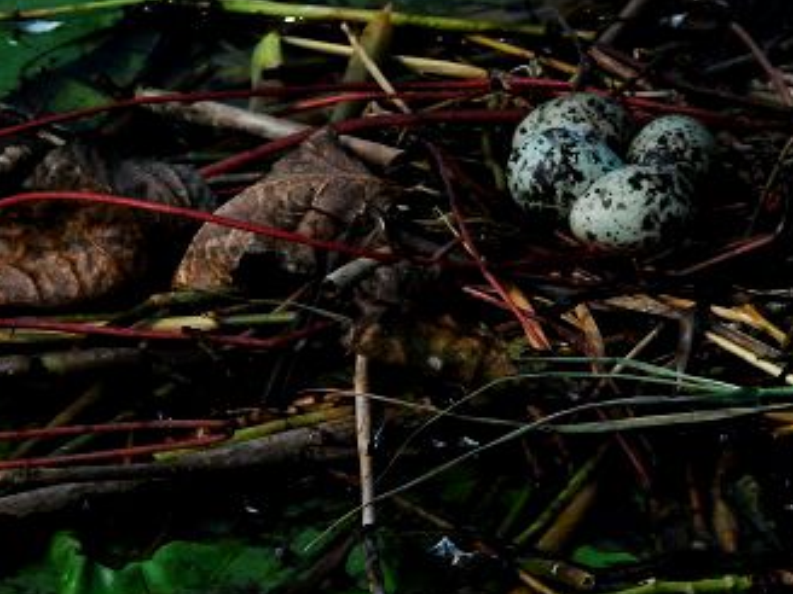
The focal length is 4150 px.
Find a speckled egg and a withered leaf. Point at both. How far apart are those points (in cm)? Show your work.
Speckled egg: pixel (632, 208), depth ~ 117.9 cm
Withered leaf: pixel (68, 237), depth ~ 117.7 cm
Difference in the image plane ~ 16.0 cm
Depth difference = 117.9 - 117.7 = 0.2 cm
Straight-line distance = sqrt(difference in the image plane**2 + depth difference**2) = sqrt(16.0**2 + 0.2**2) = 16.0 cm
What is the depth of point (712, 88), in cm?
125.0
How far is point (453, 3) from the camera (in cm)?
132.2
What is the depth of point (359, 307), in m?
1.14
